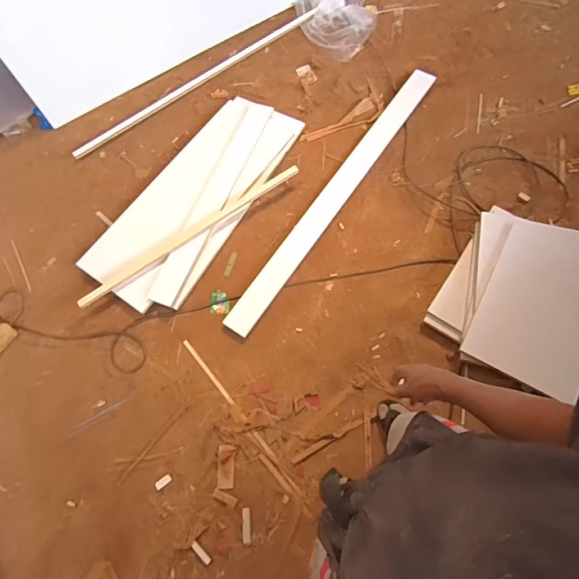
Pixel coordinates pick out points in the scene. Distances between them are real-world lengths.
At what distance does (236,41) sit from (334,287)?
1.379 meters

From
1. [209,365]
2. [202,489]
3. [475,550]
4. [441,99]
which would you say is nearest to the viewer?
[475,550]

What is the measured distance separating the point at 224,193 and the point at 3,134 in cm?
108.2

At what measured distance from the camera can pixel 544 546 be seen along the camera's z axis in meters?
0.212

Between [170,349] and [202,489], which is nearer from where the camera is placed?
[202,489]

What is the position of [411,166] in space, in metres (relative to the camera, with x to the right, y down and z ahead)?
(0.504, -0.509, 1.646)

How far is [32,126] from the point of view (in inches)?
70.24

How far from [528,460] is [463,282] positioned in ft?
4.030

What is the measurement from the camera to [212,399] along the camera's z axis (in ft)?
4.454

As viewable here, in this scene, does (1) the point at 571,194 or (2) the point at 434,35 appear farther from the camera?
(2) the point at 434,35

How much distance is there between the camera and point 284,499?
1226mm

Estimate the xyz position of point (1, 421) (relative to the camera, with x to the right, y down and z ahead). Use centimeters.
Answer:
(-97.1, 44.5, 134.9)

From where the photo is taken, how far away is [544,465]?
261 millimetres

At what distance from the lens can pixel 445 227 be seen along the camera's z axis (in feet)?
5.067

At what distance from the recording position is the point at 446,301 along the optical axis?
4.553ft

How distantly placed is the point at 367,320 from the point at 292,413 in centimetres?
41.4

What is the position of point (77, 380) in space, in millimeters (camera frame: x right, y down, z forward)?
(-748, 323, 1412)

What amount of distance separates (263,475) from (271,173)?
111.4 cm

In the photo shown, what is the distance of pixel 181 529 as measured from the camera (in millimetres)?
1225

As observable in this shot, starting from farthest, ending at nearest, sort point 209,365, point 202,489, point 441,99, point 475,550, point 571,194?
point 441,99 > point 571,194 > point 209,365 > point 202,489 > point 475,550

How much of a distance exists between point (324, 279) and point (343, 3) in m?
1.416

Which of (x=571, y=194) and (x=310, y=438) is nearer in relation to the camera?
(x=310, y=438)

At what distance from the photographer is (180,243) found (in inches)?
60.36
